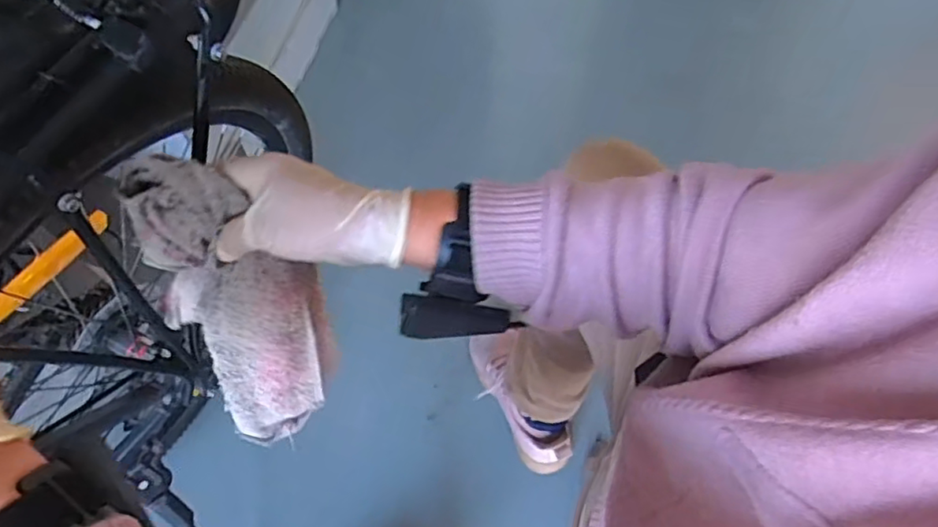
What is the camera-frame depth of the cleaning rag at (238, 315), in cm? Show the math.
Opposite edges: (147, 154), (317, 410)
Actual span parallel to the image plane ≈ 22.0 cm
Span in pixels = sqrt((317 - 147)^2 + (410 - 154)^2) = 307 px
Focal length ≈ 600 px
Depth = focal length * actual span / span in pixels = 600 * 22.0 / 307 = 43.0 cm
